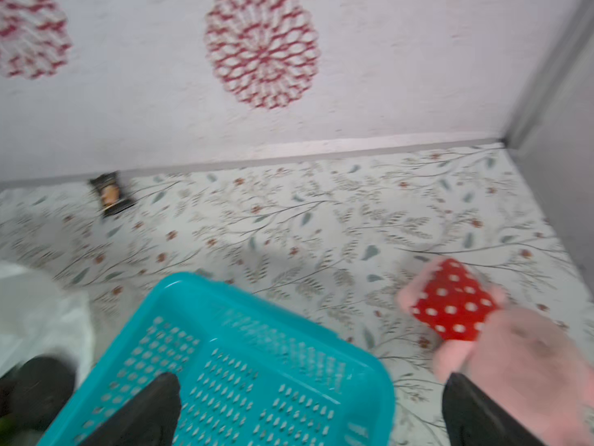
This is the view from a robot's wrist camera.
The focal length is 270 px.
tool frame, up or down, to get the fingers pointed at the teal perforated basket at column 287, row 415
Down.
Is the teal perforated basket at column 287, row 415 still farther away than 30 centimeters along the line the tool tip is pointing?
No.
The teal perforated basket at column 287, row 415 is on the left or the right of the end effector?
Left.
